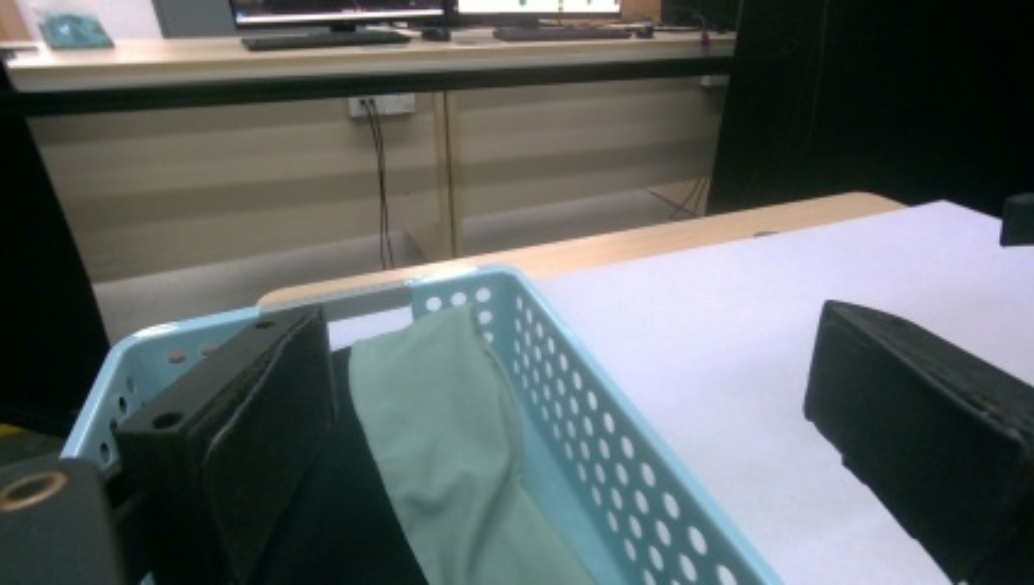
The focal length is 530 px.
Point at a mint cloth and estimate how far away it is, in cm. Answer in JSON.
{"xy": [435, 408], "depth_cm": 23.3}
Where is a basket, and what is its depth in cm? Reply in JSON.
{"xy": [618, 493], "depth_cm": 22.8}
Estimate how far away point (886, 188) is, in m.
1.403
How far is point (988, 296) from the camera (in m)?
0.466
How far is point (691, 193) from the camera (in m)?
2.165
